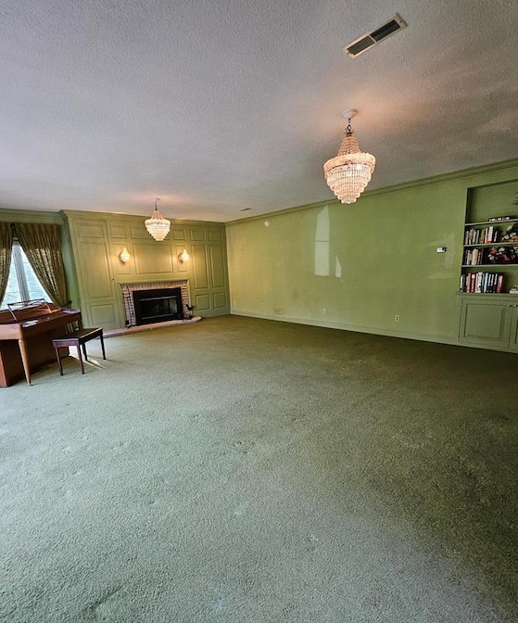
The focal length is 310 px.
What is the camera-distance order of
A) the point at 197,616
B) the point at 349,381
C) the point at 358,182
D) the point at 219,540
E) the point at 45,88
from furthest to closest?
the point at 349,381 > the point at 358,182 > the point at 45,88 > the point at 219,540 > the point at 197,616

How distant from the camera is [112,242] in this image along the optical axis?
7.24 meters

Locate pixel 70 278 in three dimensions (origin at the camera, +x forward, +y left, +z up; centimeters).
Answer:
(693, 405, 69)

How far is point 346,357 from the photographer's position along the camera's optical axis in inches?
180

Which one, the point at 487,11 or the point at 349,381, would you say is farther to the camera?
the point at 349,381

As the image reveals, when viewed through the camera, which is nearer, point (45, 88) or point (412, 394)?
point (45, 88)

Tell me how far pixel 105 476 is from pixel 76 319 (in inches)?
145

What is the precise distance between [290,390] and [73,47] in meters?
3.21

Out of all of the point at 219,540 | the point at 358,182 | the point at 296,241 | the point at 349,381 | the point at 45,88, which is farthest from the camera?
the point at 296,241

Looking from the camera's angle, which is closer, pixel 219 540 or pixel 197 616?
pixel 197 616

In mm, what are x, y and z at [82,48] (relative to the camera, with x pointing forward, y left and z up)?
(1971, 1037, 1549)

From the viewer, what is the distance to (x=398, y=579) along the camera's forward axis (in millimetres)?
1315

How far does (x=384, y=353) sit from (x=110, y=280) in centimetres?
604

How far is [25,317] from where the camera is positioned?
443 cm

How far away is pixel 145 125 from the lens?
2.99 meters

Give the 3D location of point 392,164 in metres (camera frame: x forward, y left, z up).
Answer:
(4.25, -1.82, 1.98)

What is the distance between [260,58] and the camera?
2066mm

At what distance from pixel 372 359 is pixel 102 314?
5922 mm

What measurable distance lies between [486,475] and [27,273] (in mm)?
7925

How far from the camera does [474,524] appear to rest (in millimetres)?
1585

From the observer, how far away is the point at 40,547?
5.26 feet

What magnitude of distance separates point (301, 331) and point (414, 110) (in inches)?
172

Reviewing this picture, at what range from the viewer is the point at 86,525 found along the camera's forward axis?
5.68ft
